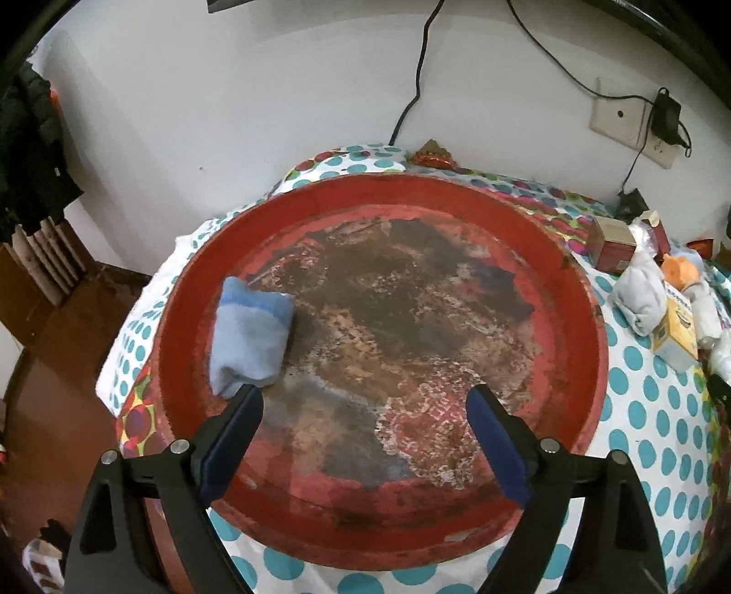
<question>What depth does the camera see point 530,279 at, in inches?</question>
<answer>Estimated at 8.6 inches.</answer>
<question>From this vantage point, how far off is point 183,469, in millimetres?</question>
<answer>58 millimetres.</answer>
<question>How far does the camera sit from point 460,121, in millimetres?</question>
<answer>About 318 millimetres from the camera.</answer>
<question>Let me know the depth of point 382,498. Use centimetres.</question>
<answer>Close to 12.9 centimetres.</answer>
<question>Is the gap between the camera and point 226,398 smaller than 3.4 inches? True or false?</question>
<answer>false</answer>
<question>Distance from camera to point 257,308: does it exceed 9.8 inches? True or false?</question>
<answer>false</answer>
